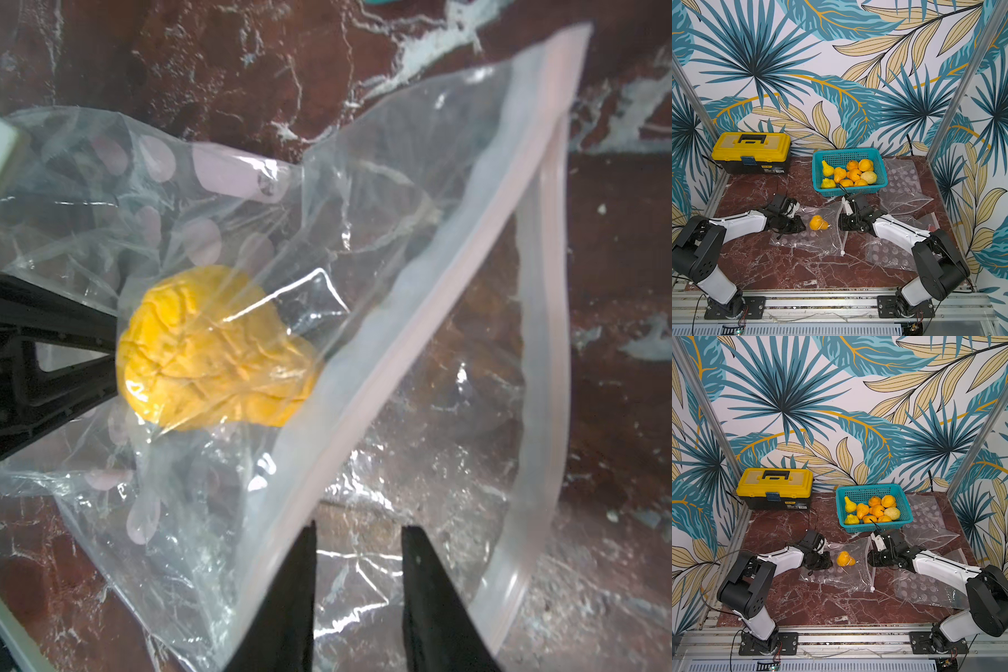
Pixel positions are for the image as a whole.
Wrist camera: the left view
the pear at pixel (x=212, y=349) separation from fingertips	8.4cm
hand-cam up/down offset from the gripper axis to the zip-top bag at pixel (x=382, y=192)	up 6.4cm
